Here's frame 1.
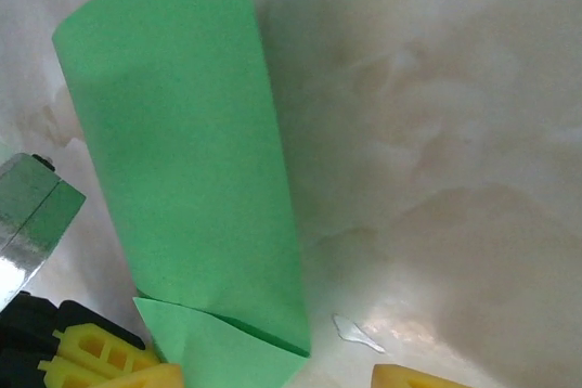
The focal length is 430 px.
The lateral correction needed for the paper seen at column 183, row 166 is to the left.
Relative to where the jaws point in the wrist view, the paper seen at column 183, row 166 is 3cm up.
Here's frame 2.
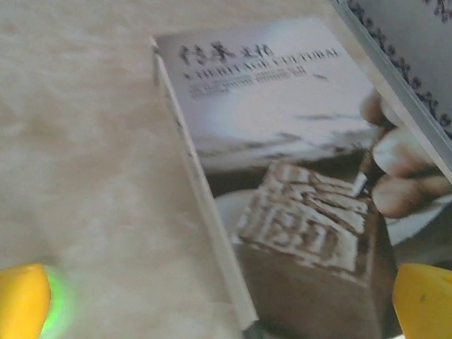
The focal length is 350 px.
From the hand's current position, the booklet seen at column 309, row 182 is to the right.
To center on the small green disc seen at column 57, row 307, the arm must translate left.
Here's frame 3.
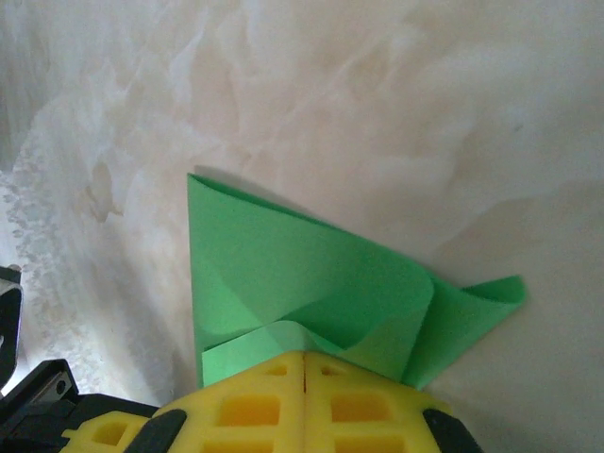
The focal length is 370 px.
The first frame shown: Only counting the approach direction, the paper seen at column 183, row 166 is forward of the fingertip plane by 6cm.
